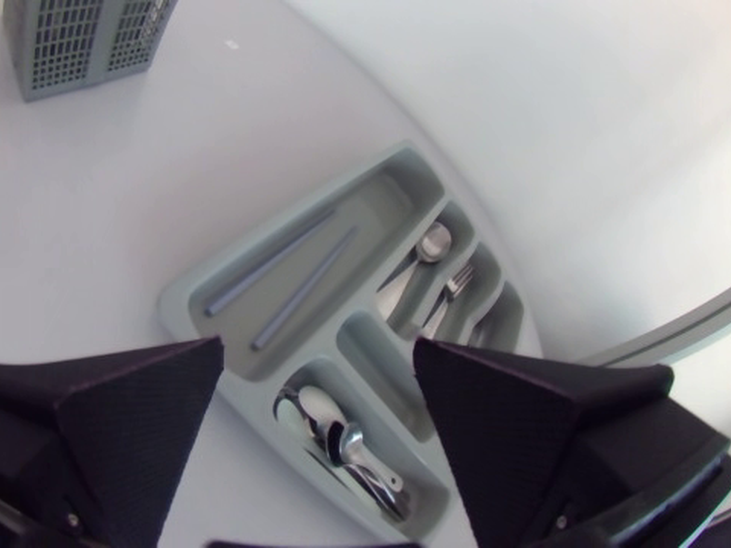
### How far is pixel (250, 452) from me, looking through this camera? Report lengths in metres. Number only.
0.201

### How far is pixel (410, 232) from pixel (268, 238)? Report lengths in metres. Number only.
0.151

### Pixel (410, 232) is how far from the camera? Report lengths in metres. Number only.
0.336

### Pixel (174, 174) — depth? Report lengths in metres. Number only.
0.243

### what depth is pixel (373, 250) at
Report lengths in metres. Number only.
0.359

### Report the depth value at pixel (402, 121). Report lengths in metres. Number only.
0.576

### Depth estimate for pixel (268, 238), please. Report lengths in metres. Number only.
0.235

